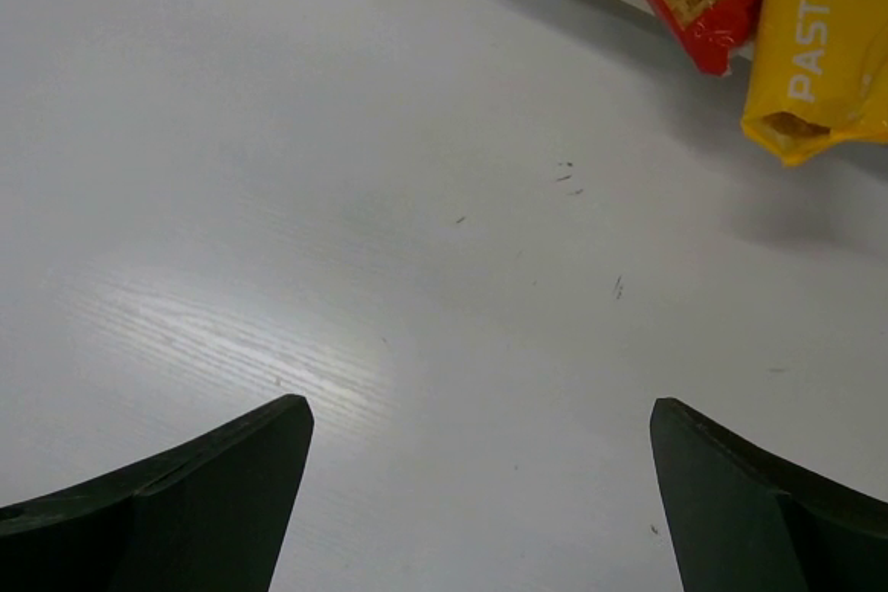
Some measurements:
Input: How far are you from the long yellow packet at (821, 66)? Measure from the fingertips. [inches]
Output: about 10.9 in
